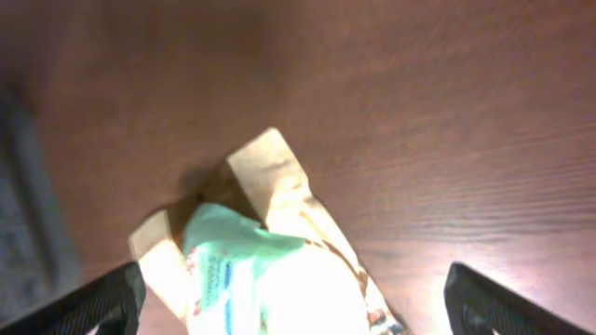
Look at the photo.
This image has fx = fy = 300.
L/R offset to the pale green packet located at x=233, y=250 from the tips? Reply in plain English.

The TCP must translate sideways to align with the pale green packet located at x=233, y=250, by 35 millimetres to the left.

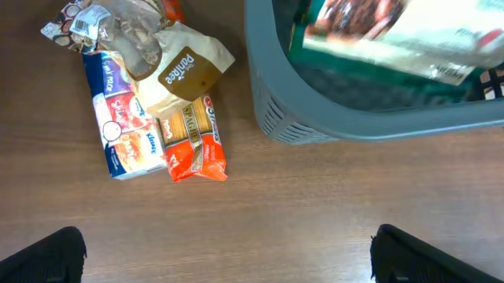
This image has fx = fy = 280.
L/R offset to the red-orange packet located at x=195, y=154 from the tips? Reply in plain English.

The TCP must translate sideways to align with the red-orange packet located at x=195, y=154, by 58 millimetres to the left.

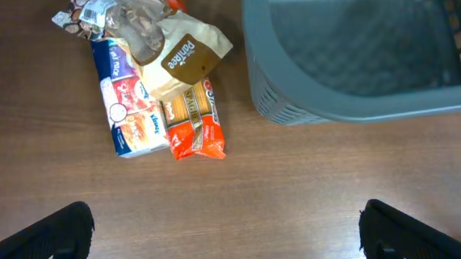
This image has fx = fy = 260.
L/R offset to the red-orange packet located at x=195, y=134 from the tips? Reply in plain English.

The TCP must translate sideways to align with the red-orange packet located at x=195, y=134, by 58 millimetres to the left.

